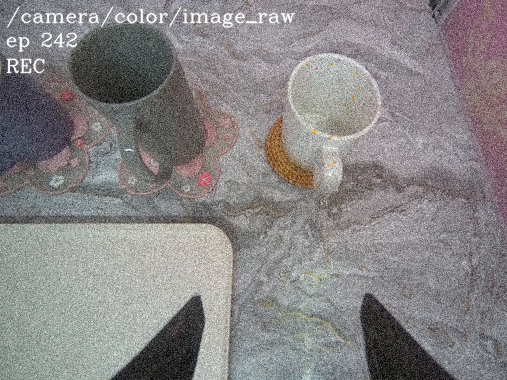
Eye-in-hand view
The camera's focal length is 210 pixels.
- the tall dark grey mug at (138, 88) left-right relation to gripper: left
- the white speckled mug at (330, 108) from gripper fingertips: 23.9 centimeters
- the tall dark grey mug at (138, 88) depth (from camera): 22.9 centimeters
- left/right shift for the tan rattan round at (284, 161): right 0.8 centimeters
